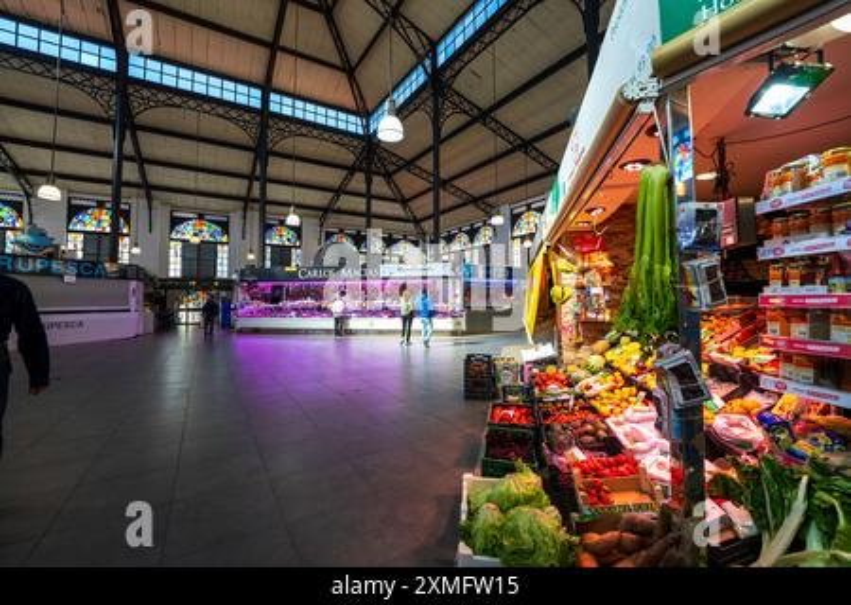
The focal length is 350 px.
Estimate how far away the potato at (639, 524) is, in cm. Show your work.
Edges: (620, 523), (657, 525)
Real size ≈ 13.8 cm
Apparent size = √((657 − 620)² + (525 − 523)²) = 37 px
Depth = focal length × real size / apparent size = 350 × 13.8 / 37 = 130.5 cm
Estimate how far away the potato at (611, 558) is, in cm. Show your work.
Edges: (599, 565), (625, 555)
Real size ≈ 9.3 cm
Apparent size = √((625 − 599)² + (565 − 555)²) = 28 px
Depth = focal length × real size / apparent size = 350 × 9.3 / 28 = 116.3 cm
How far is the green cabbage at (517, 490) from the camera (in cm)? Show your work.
Edges: (485, 498), (549, 498)
Real size ≈ 26.7 cm
Apparent size = 549 − 485 = 64 px
Depth = focal length × real size / apparent size = 350 × 26.7 / 64 = 146.0 cm
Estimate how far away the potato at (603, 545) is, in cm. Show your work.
Edges: (581, 542), (619, 538)
Real size ≈ 13.3 cm
Apparent size = √((619 − 581)² + (542 − 538)²) = 38 px
Depth = focal length × real size / apparent size = 350 × 13.3 / 38 = 122.5 cm
